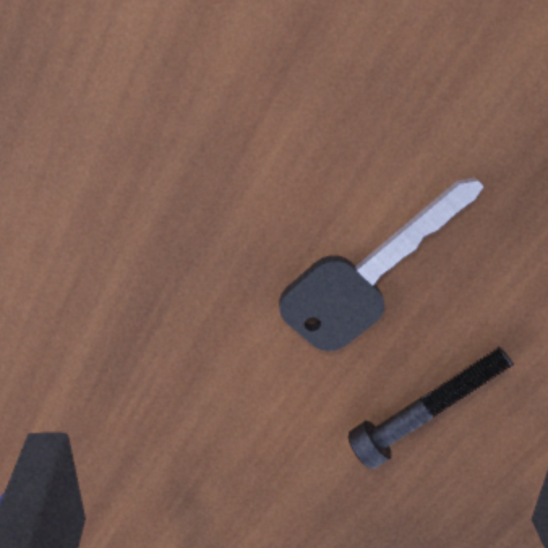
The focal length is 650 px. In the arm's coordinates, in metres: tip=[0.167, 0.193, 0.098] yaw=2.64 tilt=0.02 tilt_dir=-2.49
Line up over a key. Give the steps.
Key: at (354, 286)
Where the gripper would land: (287, 306)
Offset right in the image ~ 0.014 m
Offset up in the image ~ 0.005 m
Image right, in the arm's axes = (cos(yaw), sin(yaw)) = (cos(2.64), sin(2.64)) = (-0.877, 0.481)
Image up, in the arm's axes = (-sin(yaw), cos(yaw)) = (-0.481, -0.877)
Move = offset right * image right + offset up * image up = 0.014 * (-0.877, 0.481) + 0.005 * (-0.481, -0.877) = (-0.015, 0.002) m
Target = tip + move = (0.167, 0.193) + (-0.015, 0.002) = (0.152, 0.195) m
Length of the move = sqrt((-0.015)**2 + 0.002**2) = 0.015 m
Lined up already (within 0.02 m)? 0.015 < 0.02, so yes
